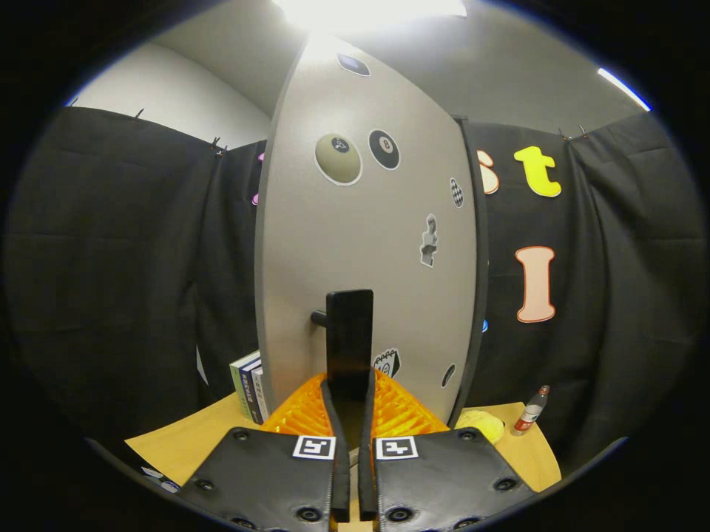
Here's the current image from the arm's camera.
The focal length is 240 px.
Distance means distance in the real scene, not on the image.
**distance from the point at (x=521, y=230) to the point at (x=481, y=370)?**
23.5 inches

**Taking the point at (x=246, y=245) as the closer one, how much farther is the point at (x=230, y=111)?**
17.6 inches

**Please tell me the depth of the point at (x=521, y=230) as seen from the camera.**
27.7 inches

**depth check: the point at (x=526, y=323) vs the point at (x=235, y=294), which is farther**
the point at (x=235, y=294)

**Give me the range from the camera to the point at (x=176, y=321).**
31.2 inches

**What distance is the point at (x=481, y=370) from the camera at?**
28.1 inches

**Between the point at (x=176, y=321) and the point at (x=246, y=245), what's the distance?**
19.3 inches

